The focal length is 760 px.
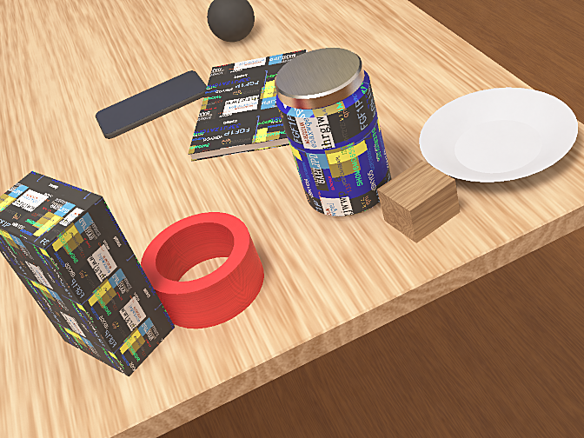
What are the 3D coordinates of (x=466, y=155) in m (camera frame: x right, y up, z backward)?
(0.178, 0.064, -0.768)

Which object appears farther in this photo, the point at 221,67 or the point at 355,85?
the point at 221,67

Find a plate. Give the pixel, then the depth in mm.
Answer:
(498, 135), 779 mm

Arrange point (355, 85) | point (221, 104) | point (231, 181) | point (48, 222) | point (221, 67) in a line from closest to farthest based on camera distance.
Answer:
point (48, 222), point (355, 85), point (231, 181), point (221, 104), point (221, 67)

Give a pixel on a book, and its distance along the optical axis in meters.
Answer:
(241, 109), 0.930 meters

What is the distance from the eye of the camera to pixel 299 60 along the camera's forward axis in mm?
710

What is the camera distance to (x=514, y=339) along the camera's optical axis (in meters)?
1.429

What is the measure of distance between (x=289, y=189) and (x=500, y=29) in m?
1.670

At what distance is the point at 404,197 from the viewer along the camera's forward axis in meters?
0.689

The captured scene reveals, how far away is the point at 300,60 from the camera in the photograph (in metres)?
0.710

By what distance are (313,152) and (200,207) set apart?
18.1cm

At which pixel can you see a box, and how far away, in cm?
[78, 269], 59.6 cm

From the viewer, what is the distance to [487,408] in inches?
52.66

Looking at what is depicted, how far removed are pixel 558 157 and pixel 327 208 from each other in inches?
8.85

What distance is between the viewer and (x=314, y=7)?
1.112 m

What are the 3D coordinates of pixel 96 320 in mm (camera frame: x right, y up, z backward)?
(-159, -83, -624)

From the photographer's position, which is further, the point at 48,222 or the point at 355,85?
the point at 355,85

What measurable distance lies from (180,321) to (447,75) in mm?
438

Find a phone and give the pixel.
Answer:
(150, 104)

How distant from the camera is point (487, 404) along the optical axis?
4.404 feet

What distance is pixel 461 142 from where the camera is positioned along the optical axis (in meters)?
0.785
